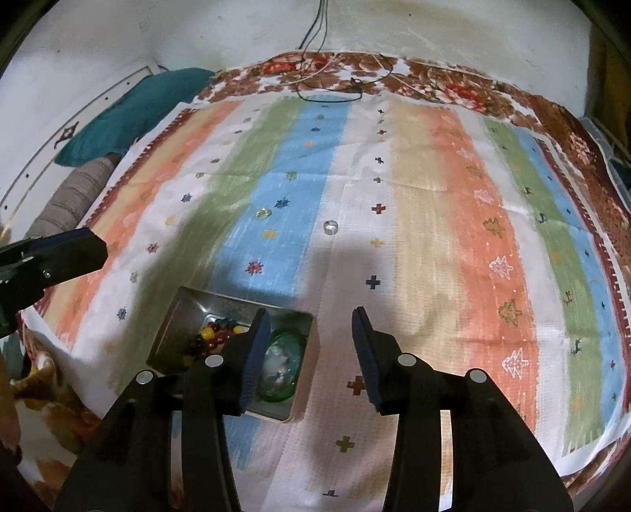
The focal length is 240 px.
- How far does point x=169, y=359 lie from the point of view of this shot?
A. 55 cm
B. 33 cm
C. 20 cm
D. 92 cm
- C.
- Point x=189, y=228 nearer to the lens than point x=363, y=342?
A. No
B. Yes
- A.
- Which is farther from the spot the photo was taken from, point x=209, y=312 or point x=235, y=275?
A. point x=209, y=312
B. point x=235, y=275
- B.
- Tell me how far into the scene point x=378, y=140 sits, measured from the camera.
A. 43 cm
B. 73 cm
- A.
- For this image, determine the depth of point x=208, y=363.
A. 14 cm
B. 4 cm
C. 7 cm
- C.
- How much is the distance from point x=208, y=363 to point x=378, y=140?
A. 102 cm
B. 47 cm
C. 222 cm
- B.
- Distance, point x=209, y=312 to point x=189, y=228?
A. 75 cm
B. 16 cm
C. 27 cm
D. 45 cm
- B.
